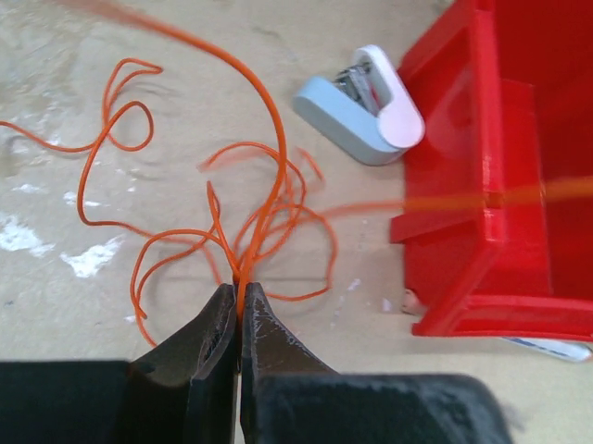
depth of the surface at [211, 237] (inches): 8
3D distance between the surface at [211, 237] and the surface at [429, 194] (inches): 5
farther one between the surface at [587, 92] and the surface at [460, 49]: surface at [587, 92]
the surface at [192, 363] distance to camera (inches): 3
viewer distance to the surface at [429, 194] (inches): 8
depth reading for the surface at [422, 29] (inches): 11
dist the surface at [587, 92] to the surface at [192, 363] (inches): 11
